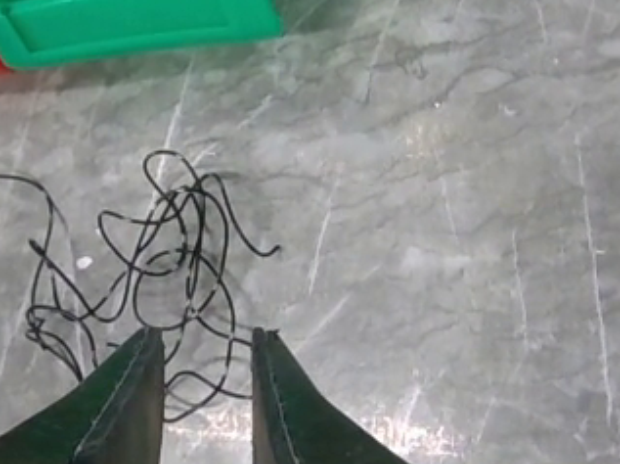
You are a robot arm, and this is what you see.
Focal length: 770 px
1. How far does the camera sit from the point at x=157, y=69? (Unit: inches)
Close to 12.3 in.
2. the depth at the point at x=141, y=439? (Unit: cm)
12.6 cm, roughly.
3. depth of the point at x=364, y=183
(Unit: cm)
Around 27.9 cm.
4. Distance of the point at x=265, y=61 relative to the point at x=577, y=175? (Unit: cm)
About 12.0 cm apart.
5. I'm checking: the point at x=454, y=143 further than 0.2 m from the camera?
Yes.
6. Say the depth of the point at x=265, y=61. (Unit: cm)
Looks like 29.5 cm.
